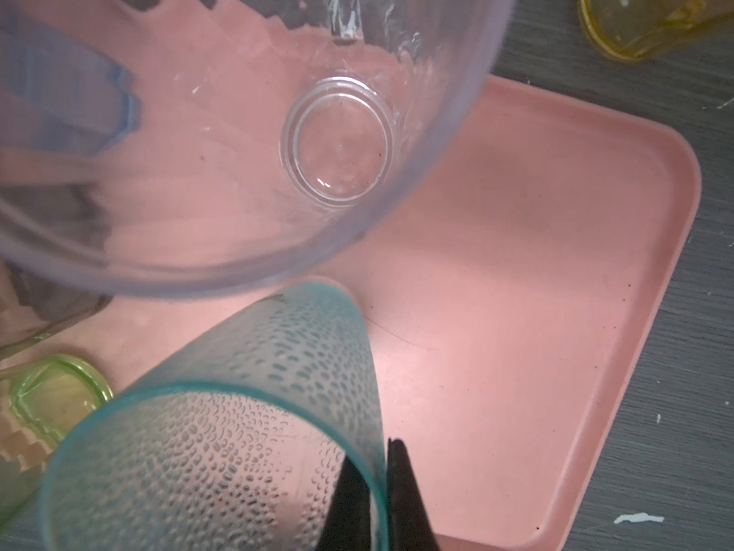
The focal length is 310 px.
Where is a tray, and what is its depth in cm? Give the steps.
Pixel: (509, 278)
Edges: (341, 253), (632, 369)
Size in the image = √((632 - 341)² + (369 - 253)²) = 313 px
Real size ≈ 18.0 cm
Distance = focal length · real size / size in the image = 310 · 18.0 / 313 = 17.8 cm
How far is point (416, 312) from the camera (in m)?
0.184
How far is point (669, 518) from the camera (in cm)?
21.2
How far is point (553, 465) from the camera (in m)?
0.202
